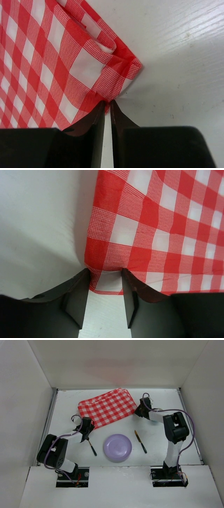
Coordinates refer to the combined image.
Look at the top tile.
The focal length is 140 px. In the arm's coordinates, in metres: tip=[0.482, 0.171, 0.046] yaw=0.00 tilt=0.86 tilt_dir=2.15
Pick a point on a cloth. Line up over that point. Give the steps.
Cloth: pixel (41, 70)
Spot straight below the gripper: (113, 100)
Offset right in the picture ≈ -0.111 m
Offset up in the picture ≈ 0.031 m
Picture right, in the arm's axes = (cos(yaw), sin(yaw)) = (cos(0.00), sin(0.00)) = (1.000, 0.000)
Picture up, in the arm's axes = (-sin(yaw), cos(yaw)) = (0.000, 1.000)
Move = offset right × picture right + offset up × picture up = -0.111 × (1.000, 0.000) + 0.031 × (0.000, 1.000) = (-0.111, 0.031) m
New position = tip + move = (0.482, 0.171) + (-0.111, 0.031) = (0.371, 0.202) m
Distance to move = √((-0.111)² + 0.031²) = 0.115 m
Already lined up (within 0.02 m)? 0.115 ≥ 0.02, so no
